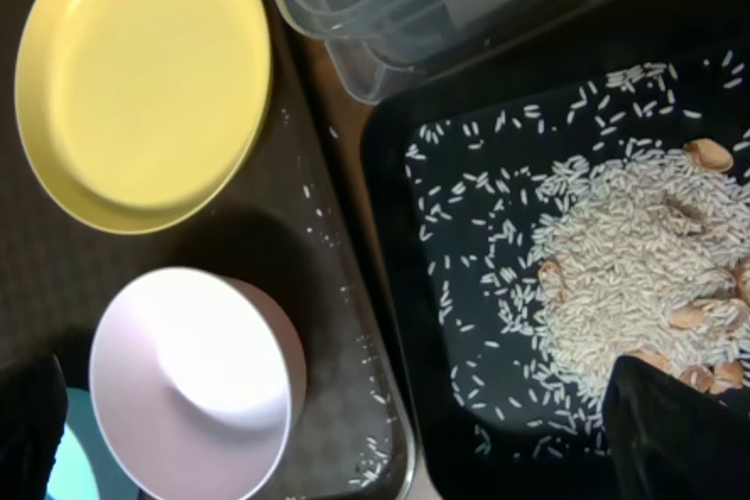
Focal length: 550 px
Input: Please tell me the depth of the white bowl at pixel (195,365) as seen from the camera. No need to be exact.
Output: About 31 cm.
Input: Should the jaws be shifted right to match up with the white bowl at pixel (195,365)?
Output: no
